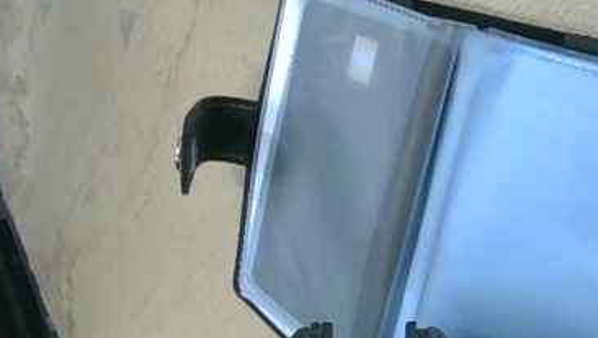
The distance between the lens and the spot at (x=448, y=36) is 15 centimeters.
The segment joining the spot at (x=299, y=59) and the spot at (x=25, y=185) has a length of 29 centimeters.
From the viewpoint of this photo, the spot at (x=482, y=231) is 14 centimeters away.
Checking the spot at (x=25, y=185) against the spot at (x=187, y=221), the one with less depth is the spot at (x=187, y=221).
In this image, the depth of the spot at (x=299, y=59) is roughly 19 centimeters.
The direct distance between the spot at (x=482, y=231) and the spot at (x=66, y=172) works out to 28 centimeters.
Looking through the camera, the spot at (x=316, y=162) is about 19 centimeters away.
